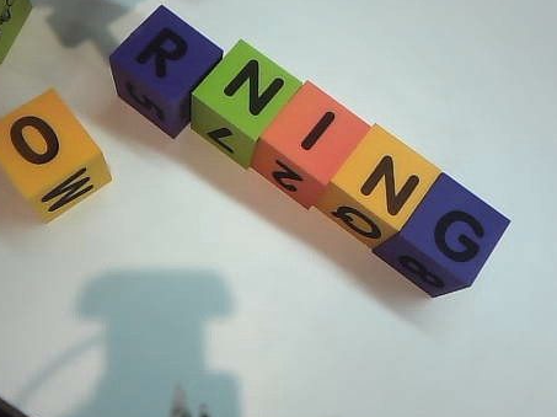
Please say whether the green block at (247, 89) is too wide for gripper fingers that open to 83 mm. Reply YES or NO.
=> NO
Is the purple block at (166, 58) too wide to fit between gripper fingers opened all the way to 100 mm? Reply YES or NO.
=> NO
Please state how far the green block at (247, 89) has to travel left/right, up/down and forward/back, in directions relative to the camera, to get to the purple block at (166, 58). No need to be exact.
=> 49 mm left, then 18 mm up, then 0 mm forward
